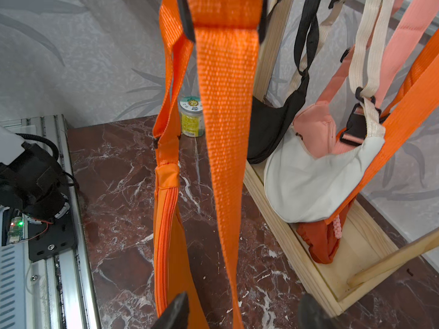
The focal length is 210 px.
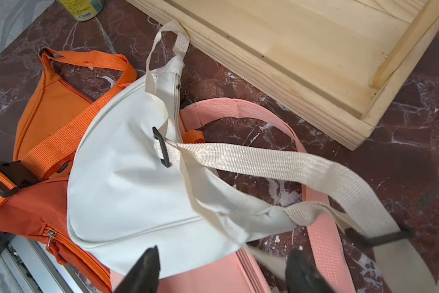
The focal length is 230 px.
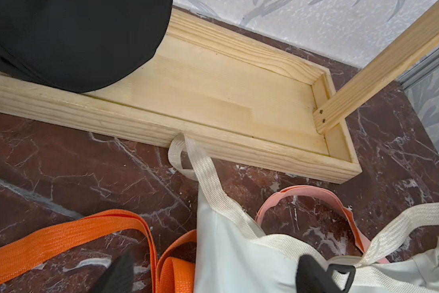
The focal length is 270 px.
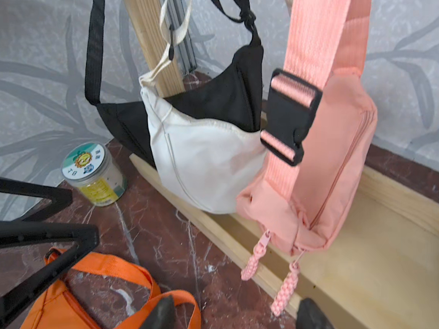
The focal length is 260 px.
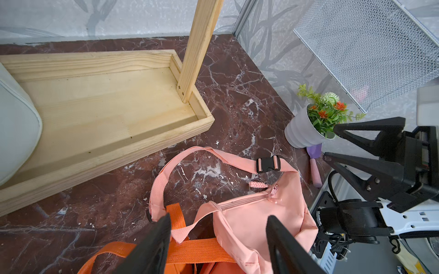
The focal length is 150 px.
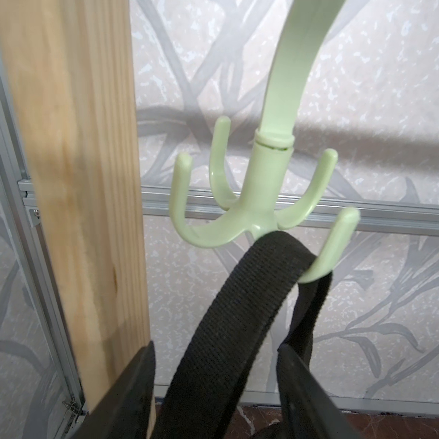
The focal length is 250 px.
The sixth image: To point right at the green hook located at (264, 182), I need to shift 19 millimeters to the right and 57 millimeters up.
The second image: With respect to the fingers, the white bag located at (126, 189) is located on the left.
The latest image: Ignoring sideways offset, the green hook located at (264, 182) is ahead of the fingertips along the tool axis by 28 millimeters.
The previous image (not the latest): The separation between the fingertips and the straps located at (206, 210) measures 171 millimeters.
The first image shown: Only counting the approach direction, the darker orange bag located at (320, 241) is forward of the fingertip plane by 250 millimeters.
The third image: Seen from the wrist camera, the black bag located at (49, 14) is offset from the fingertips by 186 millimeters to the left.
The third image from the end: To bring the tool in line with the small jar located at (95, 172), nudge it left.
